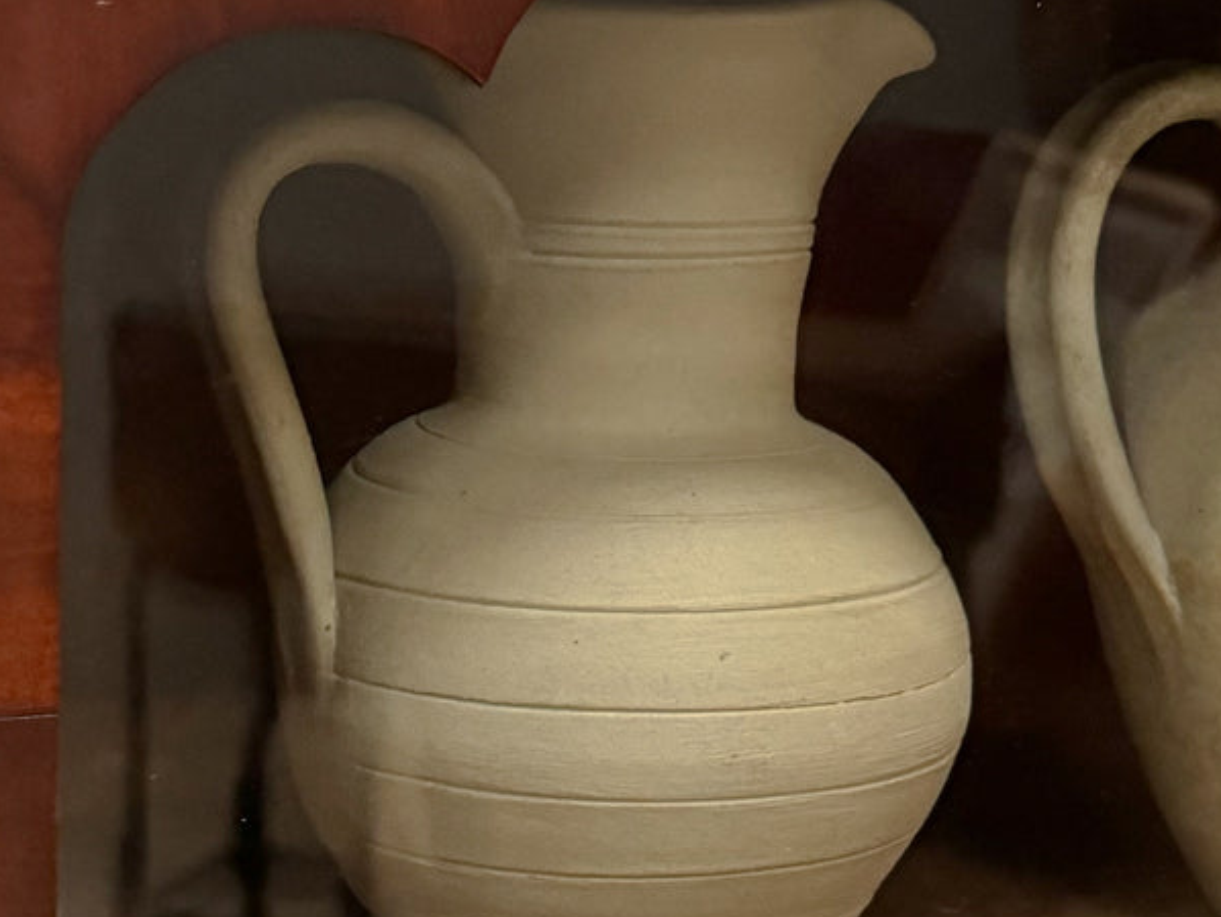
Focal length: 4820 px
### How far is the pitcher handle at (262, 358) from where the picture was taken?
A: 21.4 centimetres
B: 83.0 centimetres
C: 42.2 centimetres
B

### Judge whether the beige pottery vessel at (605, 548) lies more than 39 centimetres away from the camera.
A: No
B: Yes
B

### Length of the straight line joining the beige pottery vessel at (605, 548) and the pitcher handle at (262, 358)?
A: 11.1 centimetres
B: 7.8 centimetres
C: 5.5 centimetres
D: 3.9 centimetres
B

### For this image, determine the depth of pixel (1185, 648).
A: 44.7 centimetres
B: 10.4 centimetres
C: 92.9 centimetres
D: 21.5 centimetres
C

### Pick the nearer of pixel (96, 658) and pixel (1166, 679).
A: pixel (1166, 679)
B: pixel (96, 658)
B

